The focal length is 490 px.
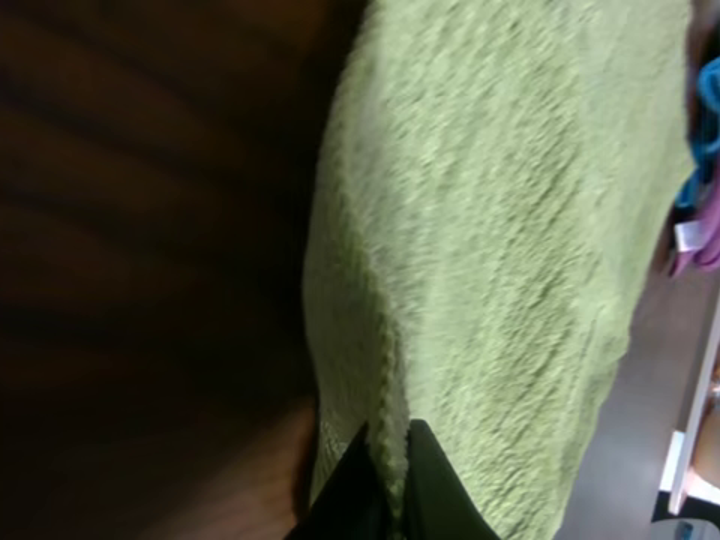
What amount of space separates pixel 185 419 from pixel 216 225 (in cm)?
3.4

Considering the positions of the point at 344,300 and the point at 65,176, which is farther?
the point at 344,300

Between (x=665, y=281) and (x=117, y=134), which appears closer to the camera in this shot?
(x=117, y=134)

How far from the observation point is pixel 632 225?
0.884ft

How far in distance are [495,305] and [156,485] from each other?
11.2 cm

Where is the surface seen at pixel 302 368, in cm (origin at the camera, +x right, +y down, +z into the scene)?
(-1.2, 2.1, 10.4)

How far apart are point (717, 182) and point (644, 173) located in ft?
0.460

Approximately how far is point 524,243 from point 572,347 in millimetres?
66

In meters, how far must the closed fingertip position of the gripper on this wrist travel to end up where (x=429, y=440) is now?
0.016

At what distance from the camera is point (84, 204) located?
0.067 metres

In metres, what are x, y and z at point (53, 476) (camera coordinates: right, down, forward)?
(-0.044, 0.029, 0.072)

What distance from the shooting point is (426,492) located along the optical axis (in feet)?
0.209

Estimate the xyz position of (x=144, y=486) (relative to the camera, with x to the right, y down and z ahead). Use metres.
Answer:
(-0.036, 0.036, 0.083)

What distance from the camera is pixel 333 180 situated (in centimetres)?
9.2

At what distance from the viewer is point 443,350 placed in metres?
0.141

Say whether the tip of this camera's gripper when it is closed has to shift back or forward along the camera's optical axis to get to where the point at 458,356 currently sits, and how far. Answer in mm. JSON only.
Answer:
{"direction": "forward", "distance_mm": 52}

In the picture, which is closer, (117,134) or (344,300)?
(117,134)

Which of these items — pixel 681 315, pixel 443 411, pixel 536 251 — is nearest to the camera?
pixel 443 411

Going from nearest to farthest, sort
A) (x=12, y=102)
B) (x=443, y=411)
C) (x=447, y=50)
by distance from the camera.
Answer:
(x=12, y=102) → (x=447, y=50) → (x=443, y=411)

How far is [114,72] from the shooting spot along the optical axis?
66 millimetres

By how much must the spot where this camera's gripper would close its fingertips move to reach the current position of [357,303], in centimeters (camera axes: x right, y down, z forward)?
(-0.5, -2.8, -0.3)

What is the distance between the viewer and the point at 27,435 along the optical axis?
0.223ft

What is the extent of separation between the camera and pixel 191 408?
3.39 inches

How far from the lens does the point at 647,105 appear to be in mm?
247

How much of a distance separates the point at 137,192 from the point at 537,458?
18.3 centimetres

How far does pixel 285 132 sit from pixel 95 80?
0.032 meters

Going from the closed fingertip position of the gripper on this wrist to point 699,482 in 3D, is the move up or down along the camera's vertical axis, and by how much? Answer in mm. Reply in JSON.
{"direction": "down", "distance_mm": 440}
